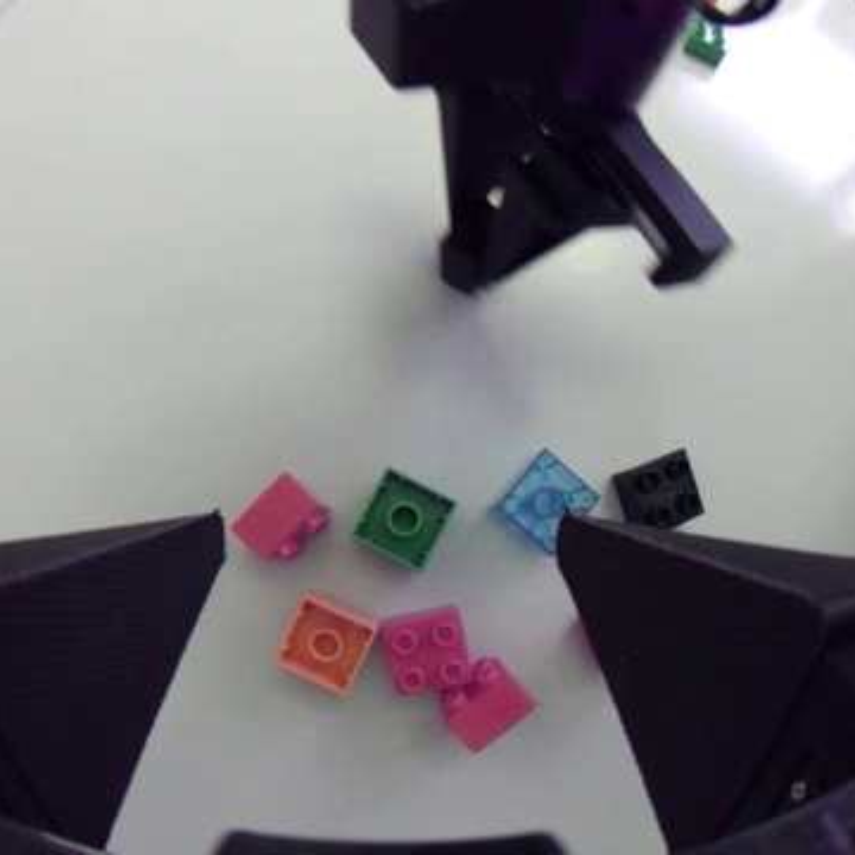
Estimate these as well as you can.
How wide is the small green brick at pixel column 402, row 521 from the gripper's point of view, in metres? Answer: Somewhere near 0.030 m.
